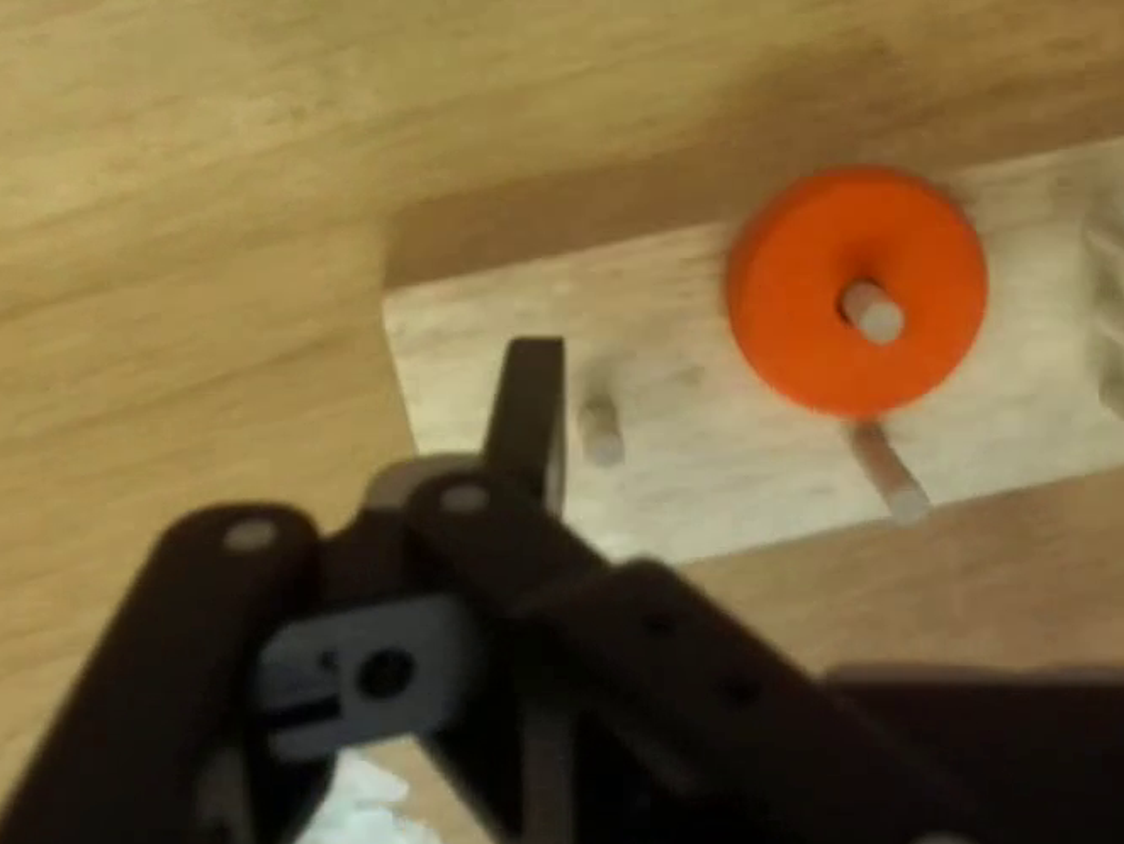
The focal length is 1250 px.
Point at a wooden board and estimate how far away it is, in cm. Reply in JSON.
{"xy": [732, 479], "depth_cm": 19.6}
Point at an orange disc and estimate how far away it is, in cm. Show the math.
Position in the image: (861, 225)
Endpoints: (766, 382), (948, 199)
Apparent span = √((948 − 766)² + (382 − 199)²) = 258 px
Actual span ≈ 3.8 cm
Depth = focal length × actual span ÷ apparent span = 1250 × 3.8 ÷ 258 = 18.4 cm
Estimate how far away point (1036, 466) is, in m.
0.20
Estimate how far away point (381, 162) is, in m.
0.18
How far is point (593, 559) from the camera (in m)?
0.11
